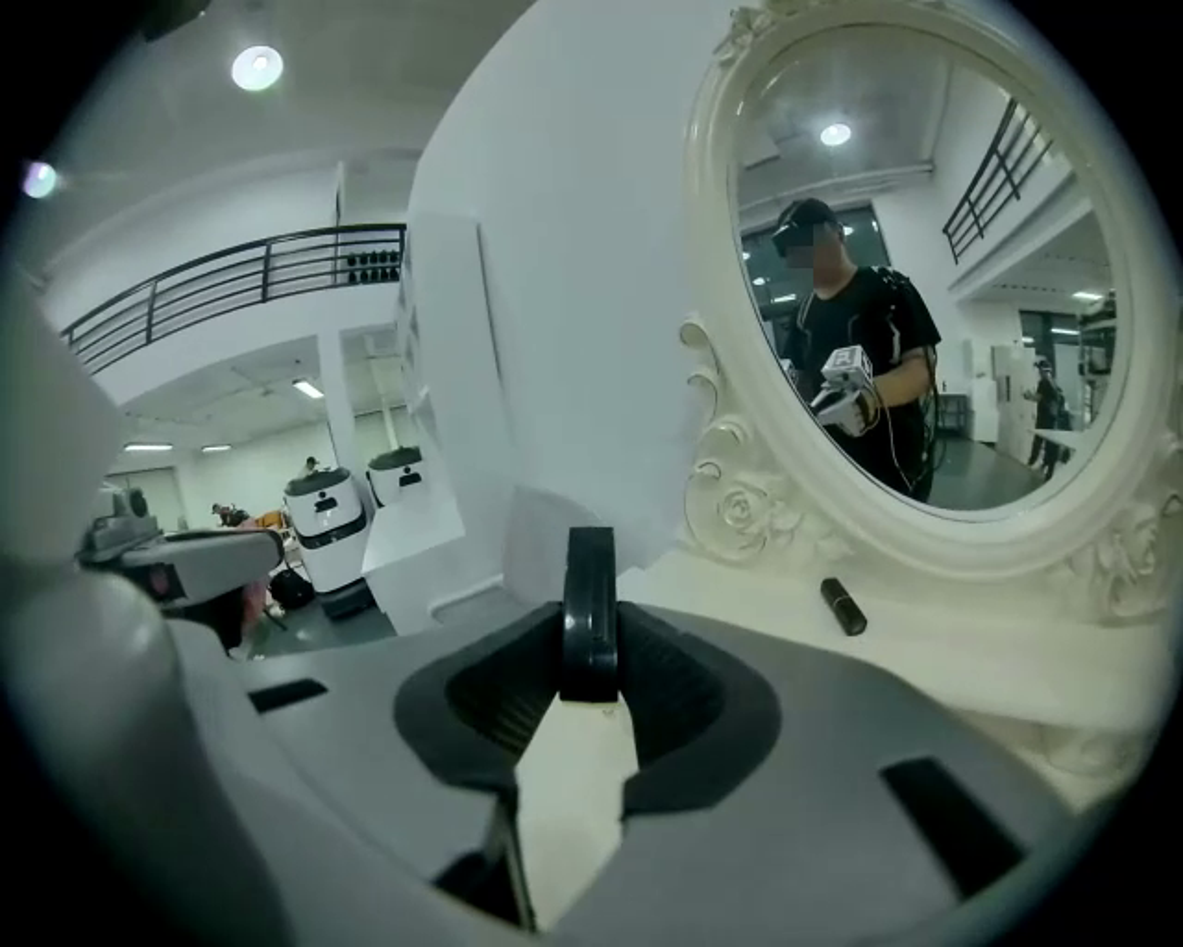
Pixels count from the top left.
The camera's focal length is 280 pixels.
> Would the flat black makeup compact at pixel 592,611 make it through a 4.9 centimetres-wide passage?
Yes
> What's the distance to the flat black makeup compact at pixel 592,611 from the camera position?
About 95 millimetres from the camera.
